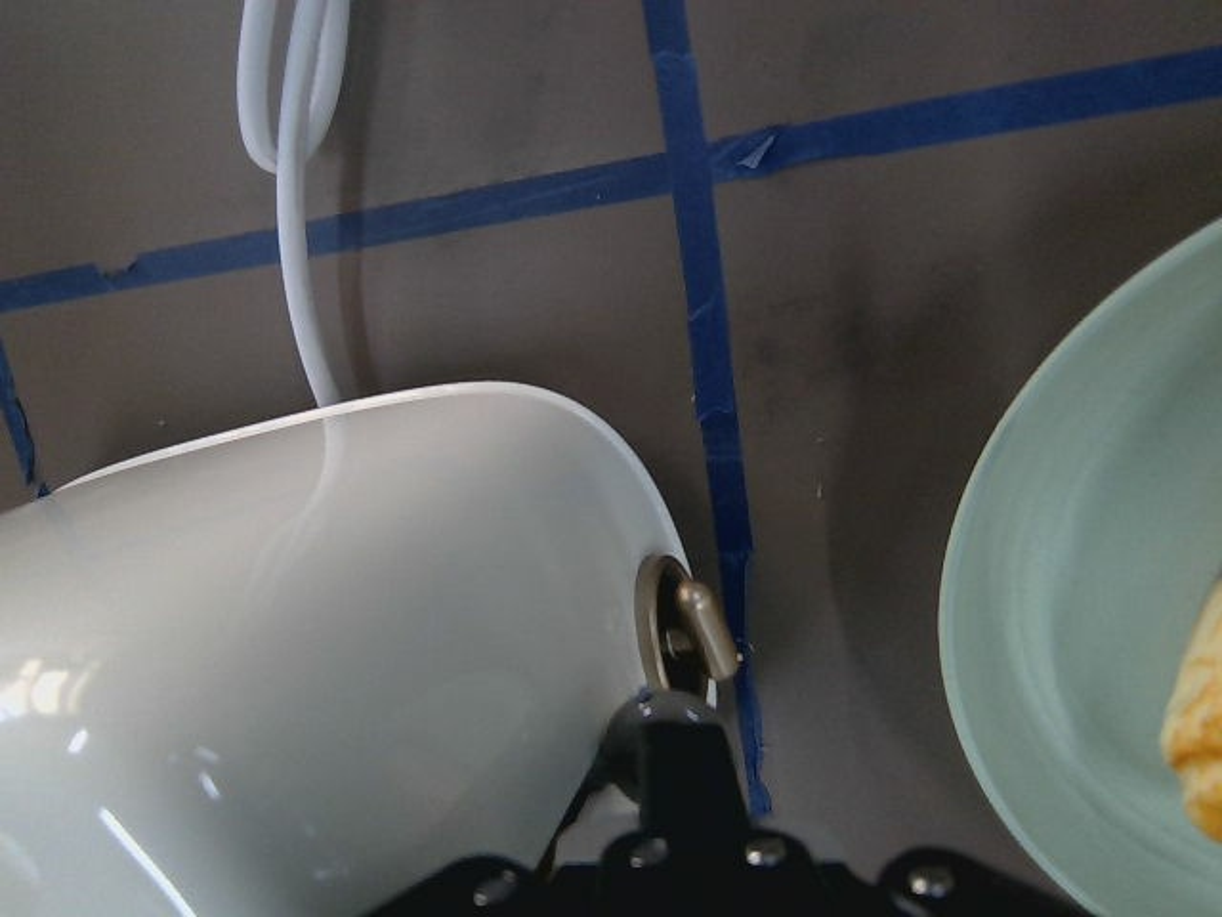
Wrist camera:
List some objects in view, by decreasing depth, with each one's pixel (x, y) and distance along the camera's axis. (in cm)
- white power cord: [317, 39]; 22.6 cm
- light green plate: [1083, 556]; 21.1 cm

